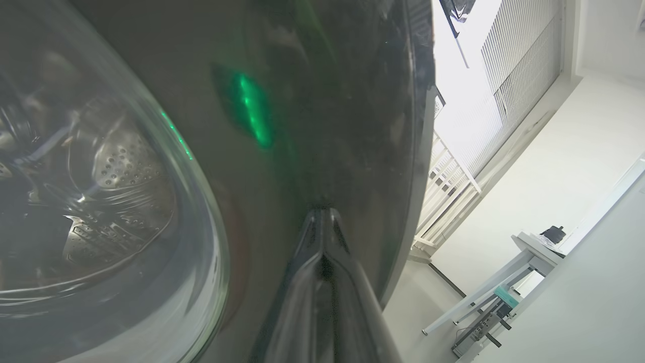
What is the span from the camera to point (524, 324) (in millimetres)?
956

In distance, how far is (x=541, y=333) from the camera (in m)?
0.911

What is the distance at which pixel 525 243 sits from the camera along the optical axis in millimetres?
1146

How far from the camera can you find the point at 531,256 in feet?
3.710

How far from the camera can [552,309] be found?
0.915 metres

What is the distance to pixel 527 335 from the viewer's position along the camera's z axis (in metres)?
0.937

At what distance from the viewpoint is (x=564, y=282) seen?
921 millimetres
